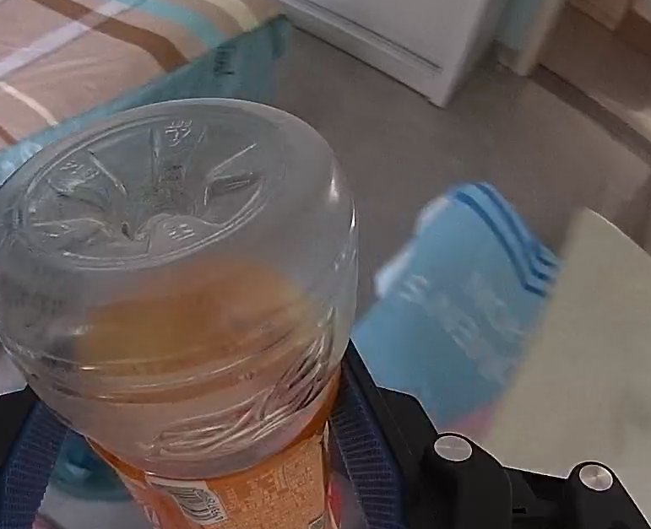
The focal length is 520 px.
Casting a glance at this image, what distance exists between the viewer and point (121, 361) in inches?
3.00

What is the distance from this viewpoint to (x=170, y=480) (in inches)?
3.79

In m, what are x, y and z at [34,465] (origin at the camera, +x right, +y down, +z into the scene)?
(-0.053, 0.040, 0.083)

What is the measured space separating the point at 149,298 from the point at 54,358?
0.02m

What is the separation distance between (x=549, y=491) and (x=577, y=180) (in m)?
1.85

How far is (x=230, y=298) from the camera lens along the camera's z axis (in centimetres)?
8.1

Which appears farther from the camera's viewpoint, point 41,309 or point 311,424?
point 311,424

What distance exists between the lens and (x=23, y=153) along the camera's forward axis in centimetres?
70.6

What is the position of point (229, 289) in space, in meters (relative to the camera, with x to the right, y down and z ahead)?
(-0.015, 0.004, 0.082)

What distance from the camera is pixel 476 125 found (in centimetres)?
171.7

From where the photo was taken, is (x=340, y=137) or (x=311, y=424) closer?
(x=311, y=424)

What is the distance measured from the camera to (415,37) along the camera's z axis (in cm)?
168.6

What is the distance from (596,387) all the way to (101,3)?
113.2 centimetres

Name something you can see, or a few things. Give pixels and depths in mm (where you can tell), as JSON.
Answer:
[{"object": "striped bed", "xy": [58, 10], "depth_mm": 927}, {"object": "orange drink bottle", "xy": [176, 297], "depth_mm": 79}, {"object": "blue cloth", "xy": [463, 297]}]

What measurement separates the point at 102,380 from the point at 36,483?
0.03 meters

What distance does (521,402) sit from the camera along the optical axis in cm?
30.7

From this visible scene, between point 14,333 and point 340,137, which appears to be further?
point 340,137

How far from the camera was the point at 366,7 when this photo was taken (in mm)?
1705
